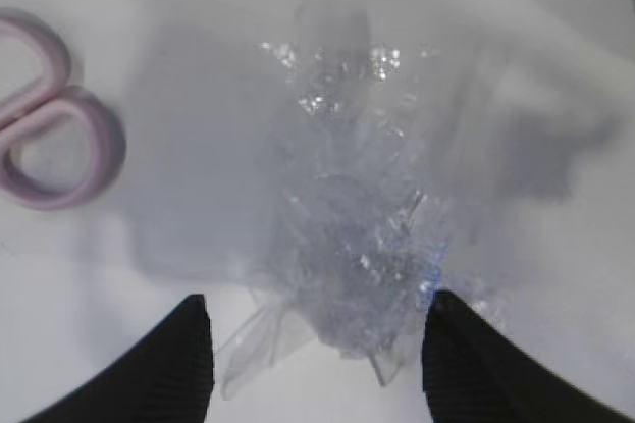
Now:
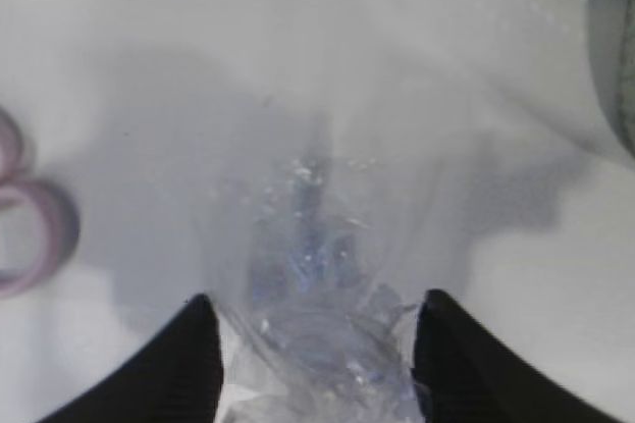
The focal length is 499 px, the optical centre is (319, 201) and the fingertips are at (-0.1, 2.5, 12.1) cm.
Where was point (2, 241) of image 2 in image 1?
[54, 156]
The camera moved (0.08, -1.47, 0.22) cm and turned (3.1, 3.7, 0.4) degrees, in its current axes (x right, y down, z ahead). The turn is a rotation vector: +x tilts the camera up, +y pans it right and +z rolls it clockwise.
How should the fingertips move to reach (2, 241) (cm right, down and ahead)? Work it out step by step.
In image 1: (54, 156)
Lens distortion: small
Without the rotation = (54, 156) rotated by (-3.1, -3.7, -0.4) degrees = (12, 184)
Shift in y = 184 − 241 = -57 px
Pixels from centre = 184 − 201 = -17 px
Depth = (focal length × move down − pixels from centre × move ahead) / shift = (499 × (-1.47) − (-17) × 0.22) / (-57) = (-733.53 − (-3.74)) / (-57) = -729.79 / (-57) = 12.8 cm
Right of the camera = (x − centre x) × depth / focal length = (2 − 319) × 12.8 / 499 = -8.1 cm
Down from the camera = (y − centre y) × depth / focal length = (241 − 201) × 12.8 / 499 = 1.0 cm
From the fingertips = (right, down, depth) − fingertips = (-8.1, 1.0, 12.8) − (-0.1, 2.5, 12.1) = (-8.0, -1.5, 0.7) cm
Would the fingertips close on that exact spot? no
